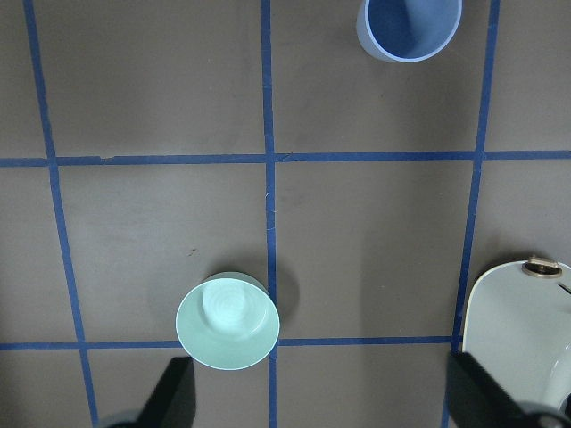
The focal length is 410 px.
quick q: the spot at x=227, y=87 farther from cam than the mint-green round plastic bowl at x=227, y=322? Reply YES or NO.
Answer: NO
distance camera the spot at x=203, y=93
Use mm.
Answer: 446
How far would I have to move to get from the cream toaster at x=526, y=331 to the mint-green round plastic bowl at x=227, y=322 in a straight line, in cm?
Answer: 37.2
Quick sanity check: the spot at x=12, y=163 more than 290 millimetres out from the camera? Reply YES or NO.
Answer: YES
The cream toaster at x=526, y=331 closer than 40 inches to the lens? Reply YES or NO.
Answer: YES
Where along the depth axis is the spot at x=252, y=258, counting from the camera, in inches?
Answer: 19.7
